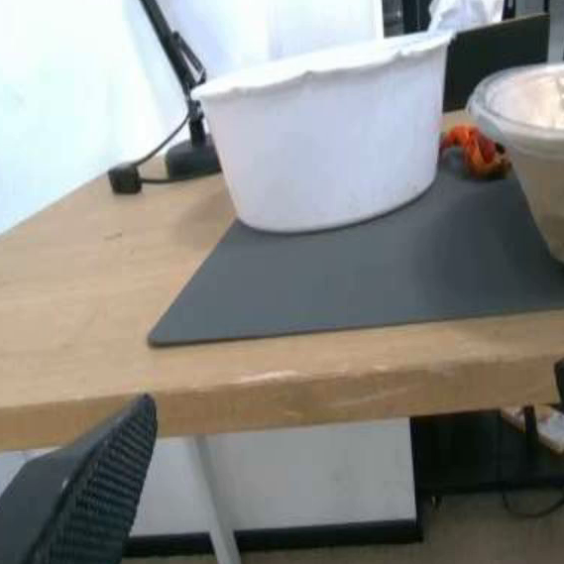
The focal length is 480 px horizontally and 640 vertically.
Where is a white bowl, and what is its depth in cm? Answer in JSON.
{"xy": [323, 134], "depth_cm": 33.7}
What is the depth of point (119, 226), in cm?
51.1
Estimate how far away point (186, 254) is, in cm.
40.0
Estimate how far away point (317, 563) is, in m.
1.121
